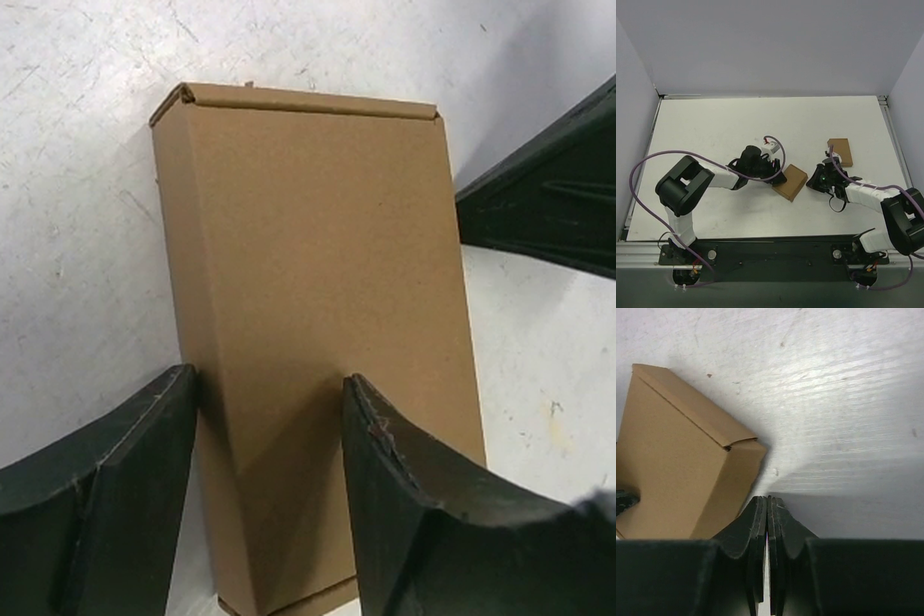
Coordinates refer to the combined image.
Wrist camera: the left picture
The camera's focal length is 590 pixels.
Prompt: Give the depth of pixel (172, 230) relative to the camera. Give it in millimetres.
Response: 150 mm

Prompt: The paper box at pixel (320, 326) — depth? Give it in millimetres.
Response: 150 mm

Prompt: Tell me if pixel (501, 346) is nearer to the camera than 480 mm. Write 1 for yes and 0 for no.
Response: 1

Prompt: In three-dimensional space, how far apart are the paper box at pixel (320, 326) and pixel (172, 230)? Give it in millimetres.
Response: 45 mm

